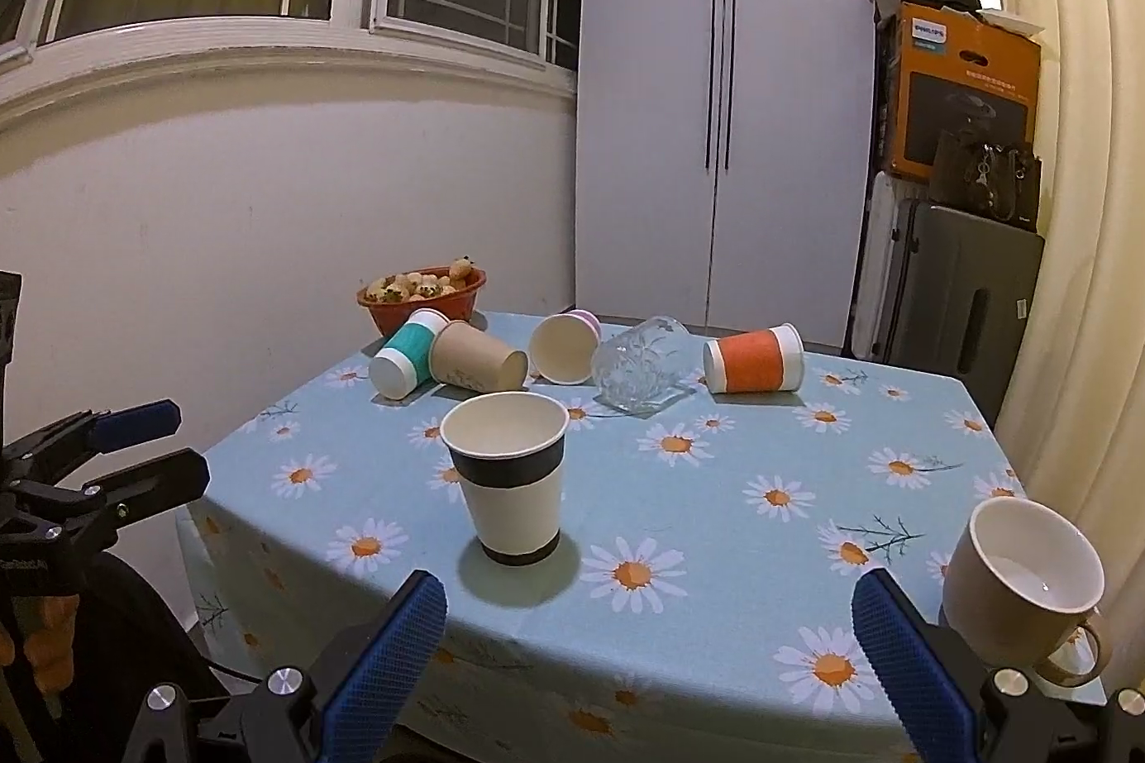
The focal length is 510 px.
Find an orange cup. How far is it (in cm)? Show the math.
Pixel: (755, 359)
Edges: (703, 362), (805, 357)
Apparent span = √((805 − 703)² + (362 − 357)²) = 102 px
True span ≈ 10.2 cm
Depth = focal length × true span ÷ apparent span = 510 × 10.2 ÷ 102 = 51.0 cm
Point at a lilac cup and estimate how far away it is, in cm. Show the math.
Pixel: (566, 344)
Edges: (553, 383), (574, 310)
Apparent span = √((574 − 553)² + (383 − 310)²) = 76 px
True span ≈ 8.0 cm
Depth = focal length × true span ÷ apparent span = 510 × 8.0 ÷ 76 = 53.7 cm
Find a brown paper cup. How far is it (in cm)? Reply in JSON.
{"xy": [479, 359], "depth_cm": 47.4}
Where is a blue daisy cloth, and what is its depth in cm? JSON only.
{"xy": [733, 457], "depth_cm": 41.9}
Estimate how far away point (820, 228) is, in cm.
150.0
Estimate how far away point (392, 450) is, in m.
0.41
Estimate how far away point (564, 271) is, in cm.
179.2
